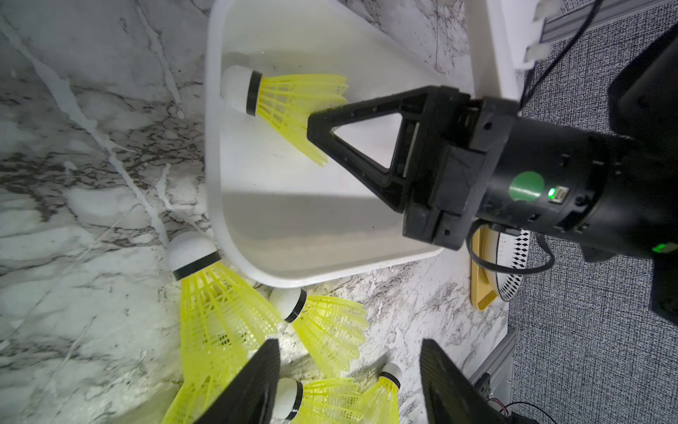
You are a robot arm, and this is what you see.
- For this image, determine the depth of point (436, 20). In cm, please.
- That's 31.8 cm.
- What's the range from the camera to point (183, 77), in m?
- 0.150 m, roughly.
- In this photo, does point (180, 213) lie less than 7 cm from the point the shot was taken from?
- No.
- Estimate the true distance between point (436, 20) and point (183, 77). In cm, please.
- I'd say 32.6 cm.
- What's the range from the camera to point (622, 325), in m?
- I'd estimate 0.526 m.
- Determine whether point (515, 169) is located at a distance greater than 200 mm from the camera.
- No.
